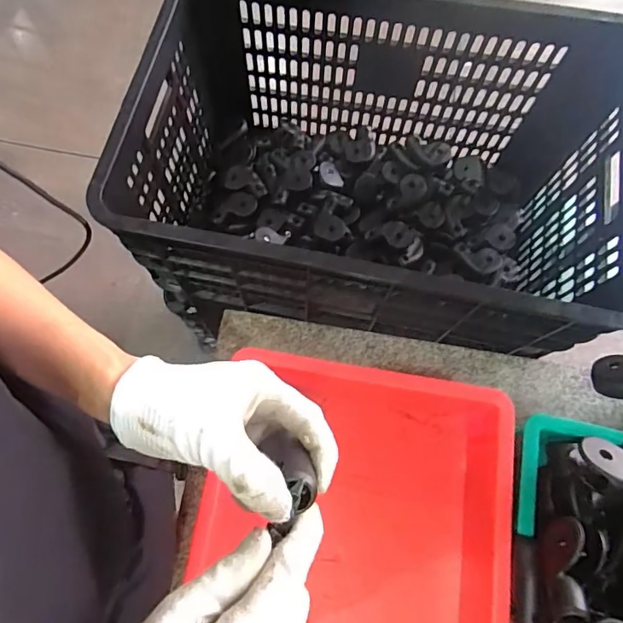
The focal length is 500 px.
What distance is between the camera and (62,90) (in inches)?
69.33

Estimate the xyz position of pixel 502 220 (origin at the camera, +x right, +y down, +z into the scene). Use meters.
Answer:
(0.282, -0.136, 0.758)

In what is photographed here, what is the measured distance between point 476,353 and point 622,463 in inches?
7.00

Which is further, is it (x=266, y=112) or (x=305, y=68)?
(x=266, y=112)

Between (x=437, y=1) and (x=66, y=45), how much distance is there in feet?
5.536

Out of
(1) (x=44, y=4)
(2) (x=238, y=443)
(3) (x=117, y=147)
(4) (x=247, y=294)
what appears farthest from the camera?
(1) (x=44, y=4)

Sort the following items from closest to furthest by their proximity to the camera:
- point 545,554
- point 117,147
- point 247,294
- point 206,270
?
point 545,554 → point 117,147 → point 206,270 → point 247,294

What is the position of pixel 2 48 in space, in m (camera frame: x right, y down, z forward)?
(-1.145, -0.975, 1.730)

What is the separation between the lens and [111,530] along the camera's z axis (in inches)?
12.04

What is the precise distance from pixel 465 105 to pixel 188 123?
1.266ft

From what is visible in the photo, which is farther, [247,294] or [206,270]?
[247,294]

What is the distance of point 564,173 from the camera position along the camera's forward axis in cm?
66.0

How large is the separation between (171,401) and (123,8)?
1.907 m

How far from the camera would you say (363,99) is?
714 mm

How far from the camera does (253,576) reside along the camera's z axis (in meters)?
0.247

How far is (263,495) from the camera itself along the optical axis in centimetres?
25.7

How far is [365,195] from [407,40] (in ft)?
0.731

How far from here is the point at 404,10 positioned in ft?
1.872

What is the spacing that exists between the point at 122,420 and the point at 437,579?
15.12 inches

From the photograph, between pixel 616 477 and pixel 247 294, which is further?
pixel 247 294

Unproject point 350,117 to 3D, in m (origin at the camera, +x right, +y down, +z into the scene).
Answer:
(0.058, -0.299, 0.758)

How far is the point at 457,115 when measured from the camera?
0.709 meters

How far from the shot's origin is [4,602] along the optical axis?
0.639ft
